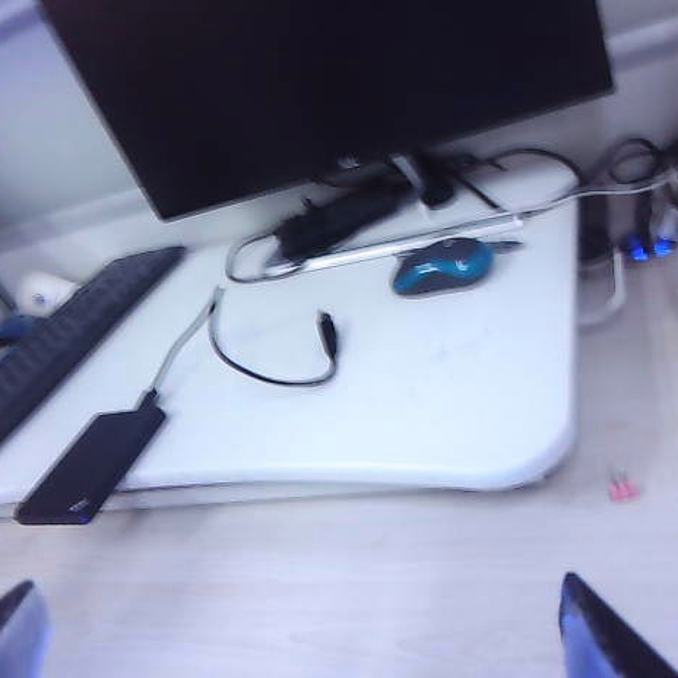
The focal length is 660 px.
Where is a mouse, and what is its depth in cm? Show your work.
Position in the image: (443, 266)
Endpoints: (394, 276), (493, 256)
Apparent span = √((493 − 394)² + (276 − 256)²) = 101 px
Actual span ≈ 9.0 cm
Distance from the camera = focal length × actual span ÷ apparent span = 660 × 9.0 ÷ 101 = 58.8 cm
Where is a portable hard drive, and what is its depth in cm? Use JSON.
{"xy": [89, 466], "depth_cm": 54.9}
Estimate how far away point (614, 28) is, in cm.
69.1
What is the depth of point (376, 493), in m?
0.500
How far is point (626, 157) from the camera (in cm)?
69.8
